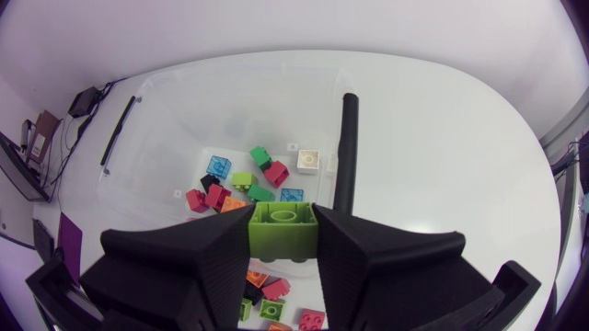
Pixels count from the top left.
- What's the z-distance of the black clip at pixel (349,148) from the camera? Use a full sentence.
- The distance between the lens and the black clip at pixel (349,148) is 0.147 m.
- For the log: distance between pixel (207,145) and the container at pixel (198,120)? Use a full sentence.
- The estimated distance from the container at pixel (198,120) to pixel (207,145) is 0.078 m.
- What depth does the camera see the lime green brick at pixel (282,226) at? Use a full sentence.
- From the viewpoint of this photo, the lime green brick at pixel (282,226) is 0.088 m away.
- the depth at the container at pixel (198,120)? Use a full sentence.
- The distance from the camera to the container at pixel (198,120) is 0.311 m.
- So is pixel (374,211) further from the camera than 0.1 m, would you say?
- Yes
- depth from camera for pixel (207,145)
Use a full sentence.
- From the viewpoint of this photo, pixel (207,145) is 0.380 m away.
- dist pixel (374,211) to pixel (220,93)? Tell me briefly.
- Straight-line distance, pixel (374,211) to pixel (220,93): 0.277 m.
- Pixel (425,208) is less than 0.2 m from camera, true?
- No
